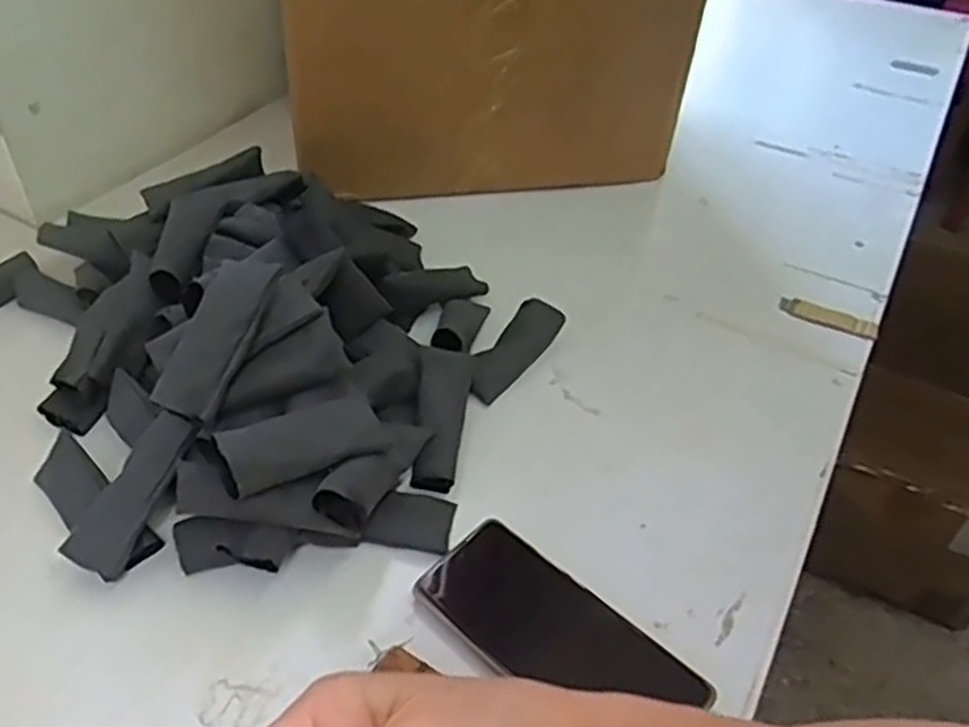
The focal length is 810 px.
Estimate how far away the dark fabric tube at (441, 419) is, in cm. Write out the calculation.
Edges: (447, 350), (436, 491)
Actual size across the line of sight: about 9.9 cm
Size in the image = sqrt((447 - 436)^2 + (491 - 350)^2) = 141 px
Distance = focal length * actual size / size in the image = 810 * 9.9 / 141 = 56.9 cm
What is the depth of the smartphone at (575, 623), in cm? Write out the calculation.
Edges: (476, 530), (710, 707)
Actual size across the line of sight: about 16.8 cm
Size in the image = sqrt((710 - 476)^2 + (707 - 530)^2) = 293 px
Distance = focal length * actual size / size in the image = 810 * 16.8 / 293 = 46.4 cm
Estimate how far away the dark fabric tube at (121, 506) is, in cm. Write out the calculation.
Edges: (178, 416), (87, 569)
Actual size across the line of sight: about 10.9 cm
Size in the image = sqrt((178 - 87)^2 + (569 - 416)^2) = 178 px
Distance = focal length * actual size / size in the image = 810 * 10.9 / 178 = 49.6 cm
